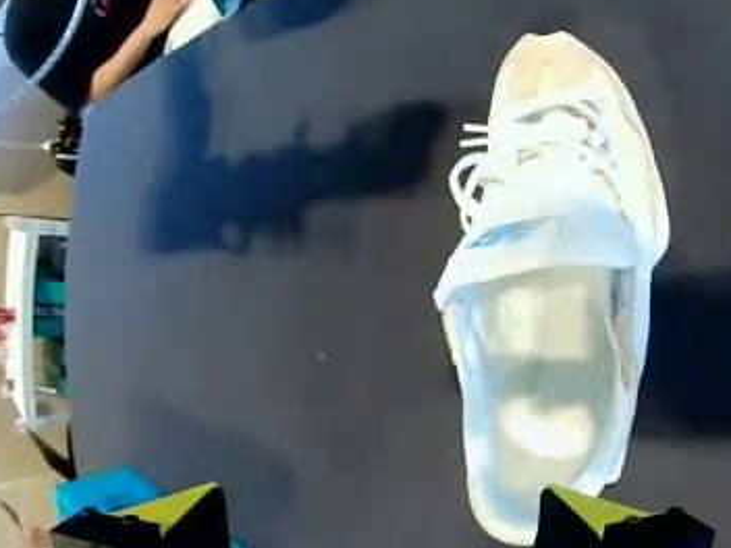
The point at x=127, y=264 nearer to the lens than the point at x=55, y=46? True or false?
True
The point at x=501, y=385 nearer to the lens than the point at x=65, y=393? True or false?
True
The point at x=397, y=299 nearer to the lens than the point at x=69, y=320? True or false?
True
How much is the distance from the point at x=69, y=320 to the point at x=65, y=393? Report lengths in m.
Looks like 1.066 m.
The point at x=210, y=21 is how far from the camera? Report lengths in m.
It's roughly 0.802 m from the lens.
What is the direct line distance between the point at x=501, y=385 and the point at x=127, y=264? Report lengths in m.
Best guess: 0.563 m.
